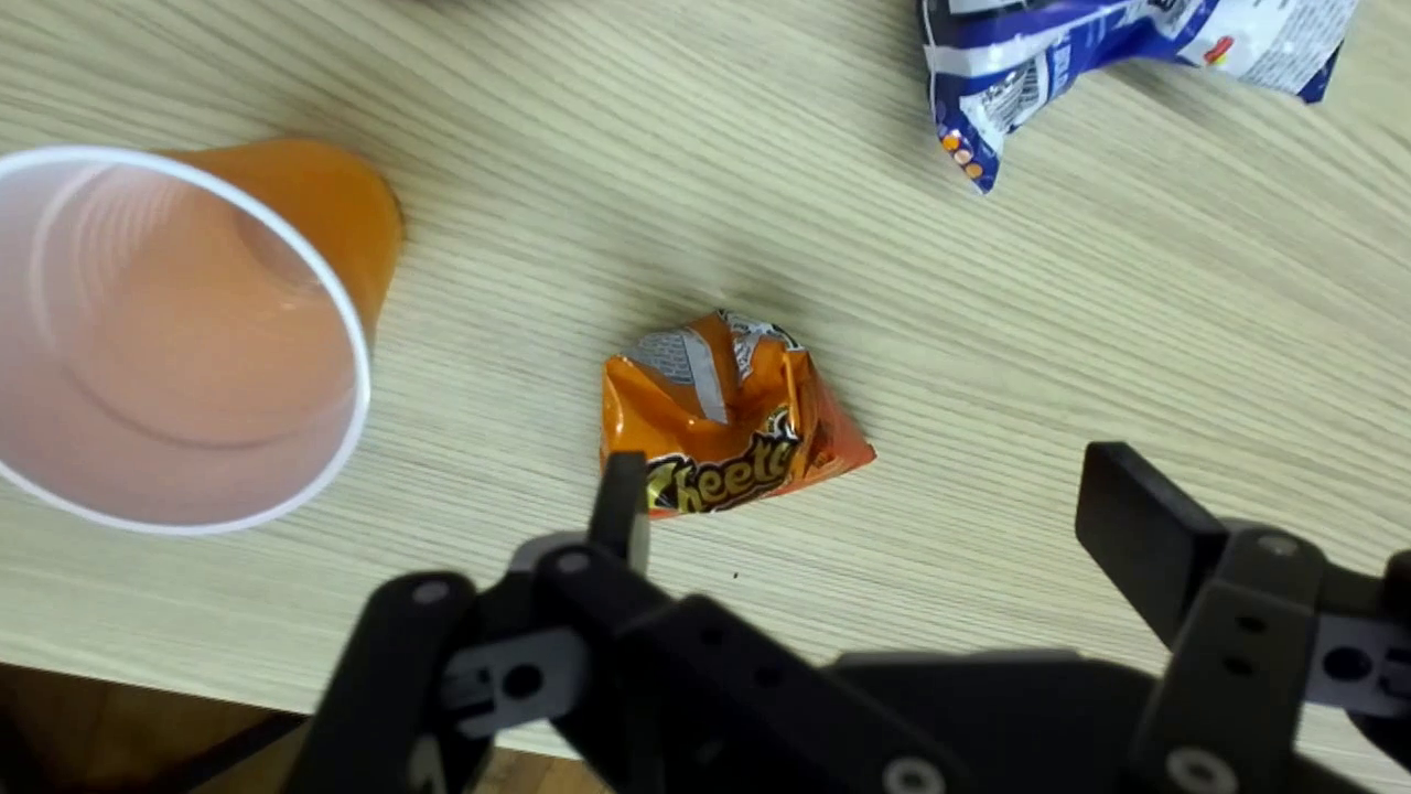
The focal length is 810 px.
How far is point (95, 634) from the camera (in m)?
0.34
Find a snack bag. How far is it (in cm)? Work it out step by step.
Location: (749, 420)
Endpoints: (599, 454), (822, 378)
Apparent size = sqrt((822 - 599)**2 + (454 - 378)**2) = 236 px
Real size ~ 7.9 cm
Depth = focal length * real size / apparent size = 810 * 7.9 / 236 = 27.1 cm
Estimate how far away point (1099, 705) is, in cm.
9.0
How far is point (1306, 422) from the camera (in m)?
0.37
